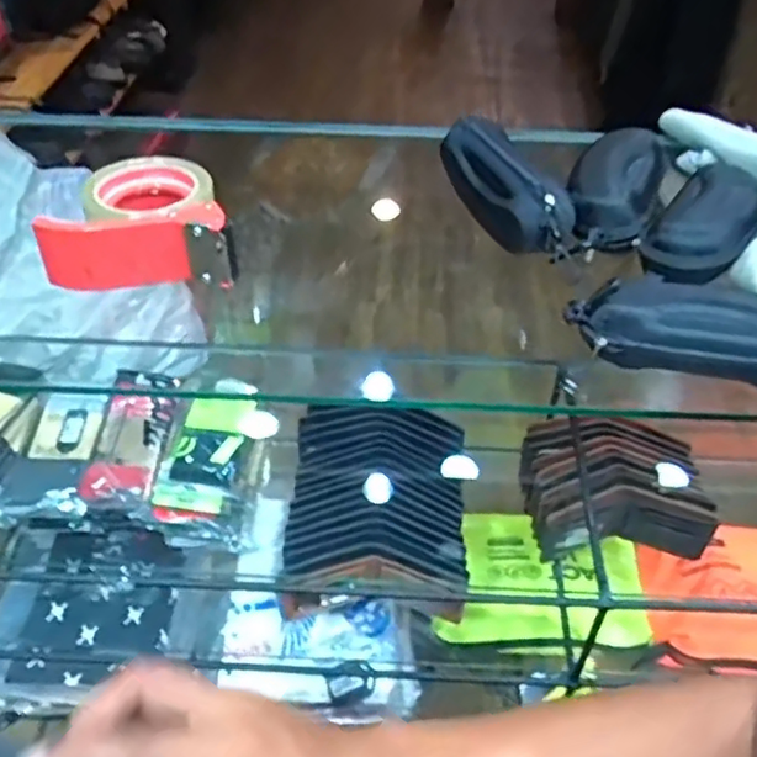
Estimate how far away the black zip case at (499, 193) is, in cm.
62.0
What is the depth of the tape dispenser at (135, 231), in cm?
61.1
